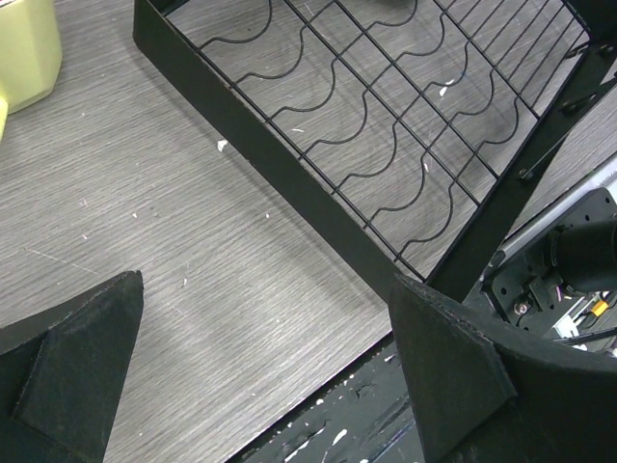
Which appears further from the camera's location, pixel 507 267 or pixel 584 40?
pixel 584 40

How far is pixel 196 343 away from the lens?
0.275 m

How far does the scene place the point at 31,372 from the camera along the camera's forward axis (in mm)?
76

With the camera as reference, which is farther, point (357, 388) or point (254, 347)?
point (357, 388)

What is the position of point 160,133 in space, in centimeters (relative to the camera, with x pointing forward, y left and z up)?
(29.2, 10.7, 7.1)

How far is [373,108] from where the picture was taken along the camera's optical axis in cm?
37.3

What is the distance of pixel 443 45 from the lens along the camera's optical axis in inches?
16.54

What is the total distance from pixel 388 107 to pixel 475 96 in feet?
0.385

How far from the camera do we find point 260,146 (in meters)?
0.279

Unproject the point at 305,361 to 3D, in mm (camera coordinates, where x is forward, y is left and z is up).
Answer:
(305, 3, -95)

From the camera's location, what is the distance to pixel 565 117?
38.8cm

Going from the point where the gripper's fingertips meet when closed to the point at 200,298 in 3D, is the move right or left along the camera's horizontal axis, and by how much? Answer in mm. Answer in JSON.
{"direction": "left", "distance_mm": 59}

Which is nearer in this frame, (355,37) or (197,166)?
(197,166)

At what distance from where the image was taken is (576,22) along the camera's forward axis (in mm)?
489

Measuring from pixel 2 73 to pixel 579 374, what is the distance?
0.853 ft

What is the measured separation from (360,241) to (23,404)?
0.227 m

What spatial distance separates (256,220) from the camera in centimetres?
31.0

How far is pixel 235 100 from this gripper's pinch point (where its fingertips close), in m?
0.151

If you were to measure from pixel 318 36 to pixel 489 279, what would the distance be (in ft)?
0.844

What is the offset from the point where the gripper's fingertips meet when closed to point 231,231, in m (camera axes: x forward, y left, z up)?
(0.152, 0.040, 0.019)

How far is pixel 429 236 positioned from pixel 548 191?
0.528ft

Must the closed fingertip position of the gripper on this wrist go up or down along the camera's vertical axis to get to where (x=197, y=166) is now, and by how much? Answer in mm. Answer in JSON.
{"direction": "up", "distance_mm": 66}

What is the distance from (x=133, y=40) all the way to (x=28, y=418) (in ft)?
0.958

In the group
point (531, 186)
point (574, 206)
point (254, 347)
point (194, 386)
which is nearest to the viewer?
point (194, 386)

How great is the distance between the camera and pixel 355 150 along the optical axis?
0.356m

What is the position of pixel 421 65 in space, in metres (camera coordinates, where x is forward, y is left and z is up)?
(0.404, -0.106, 0.157)

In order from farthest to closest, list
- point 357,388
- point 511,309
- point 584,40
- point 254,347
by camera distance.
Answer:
point 584,40, point 511,309, point 357,388, point 254,347
